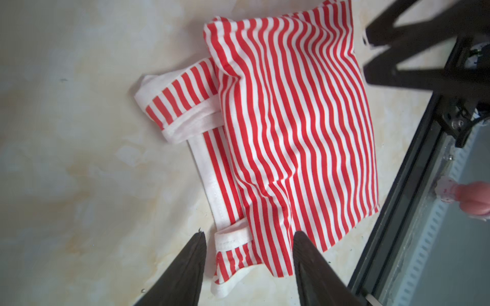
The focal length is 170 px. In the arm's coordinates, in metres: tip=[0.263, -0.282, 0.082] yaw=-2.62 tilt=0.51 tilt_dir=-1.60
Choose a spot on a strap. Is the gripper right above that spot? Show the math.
Strap: at (233, 238)
Spot straight below the gripper: (223, 203)
Offset right in the image: about 0.008 m
Offset up in the image: about -0.031 m
Image right, in the arm's axes = (cos(yaw), sin(yaw)) = (cos(-2.62), sin(-2.62)) = (-0.867, -0.498)
Image up, in the arm's axes = (-sin(yaw), cos(yaw)) = (0.498, -0.867)
Move = offset right * image right + offset up * image up = 0.008 * (-0.867, -0.498) + (-0.031) * (0.498, -0.867) = (-0.022, 0.023) m
New position = tip + move = (0.263, -0.282) + (-0.022, 0.023) = (0.241, -0.259) m
Length of the move = sqrt((-0.022)^2 + 0.023^2) = 0.032 m
Lined up (within 0.02 m)? 0.032 >= 0.02, so no
